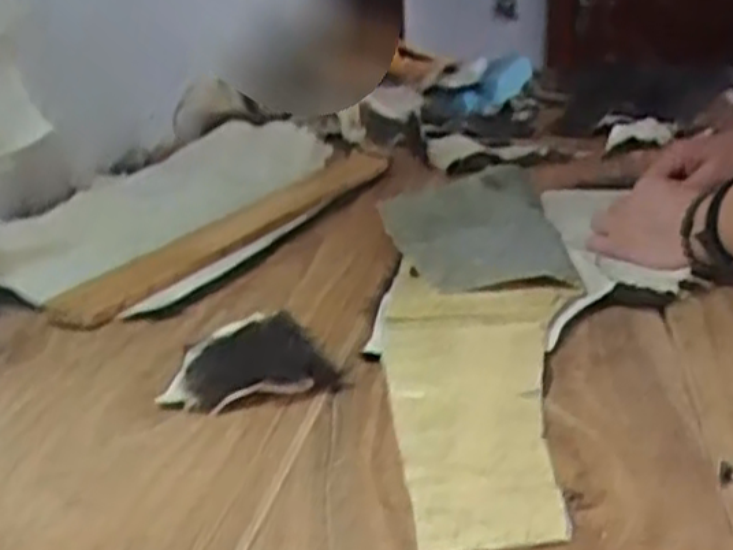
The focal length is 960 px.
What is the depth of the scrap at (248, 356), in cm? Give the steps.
Edges: (155, 402), (335, 365)
Real size: about 11.8 cm
Size in the image = sqrt((335 - 155)^2 + (402 - 365)^2) = 184 px
Depth = focal length * real size / size in the image = 960 * 11.8 / 184 = 61.6 cm
